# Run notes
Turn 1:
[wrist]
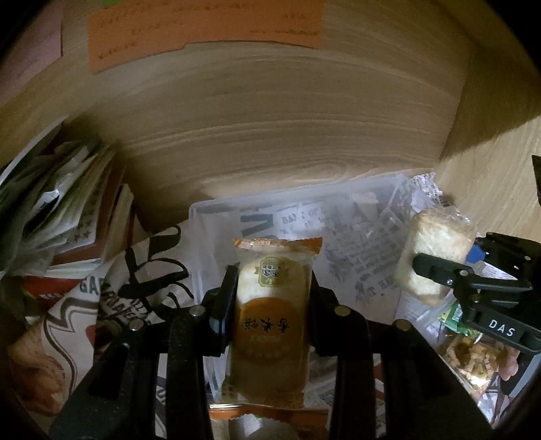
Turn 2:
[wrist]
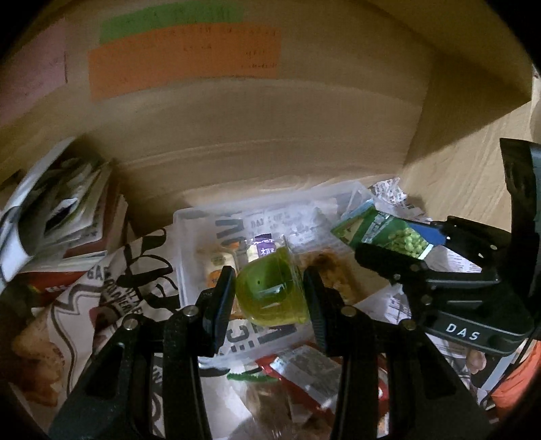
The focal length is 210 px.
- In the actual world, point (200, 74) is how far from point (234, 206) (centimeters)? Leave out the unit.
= 17.7
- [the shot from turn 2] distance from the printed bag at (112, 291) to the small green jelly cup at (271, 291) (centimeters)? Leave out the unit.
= 16.7
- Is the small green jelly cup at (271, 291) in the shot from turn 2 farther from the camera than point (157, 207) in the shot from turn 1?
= No.
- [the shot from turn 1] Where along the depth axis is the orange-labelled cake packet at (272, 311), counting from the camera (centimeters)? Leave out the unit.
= 8.4
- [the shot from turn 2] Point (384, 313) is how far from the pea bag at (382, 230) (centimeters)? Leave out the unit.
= 13.7
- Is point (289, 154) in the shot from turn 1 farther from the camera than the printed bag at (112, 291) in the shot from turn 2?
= Yes.
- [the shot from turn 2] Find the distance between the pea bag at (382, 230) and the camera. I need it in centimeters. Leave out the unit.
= 13.9
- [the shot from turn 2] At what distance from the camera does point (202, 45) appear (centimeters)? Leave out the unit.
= 14.1
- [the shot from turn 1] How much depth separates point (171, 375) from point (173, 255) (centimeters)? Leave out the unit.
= 13.8
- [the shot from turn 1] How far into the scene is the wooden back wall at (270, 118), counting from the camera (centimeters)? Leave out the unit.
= 18.3
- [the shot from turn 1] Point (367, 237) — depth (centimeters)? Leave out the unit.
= 24.8
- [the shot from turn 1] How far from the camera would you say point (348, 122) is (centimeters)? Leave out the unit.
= 20.9
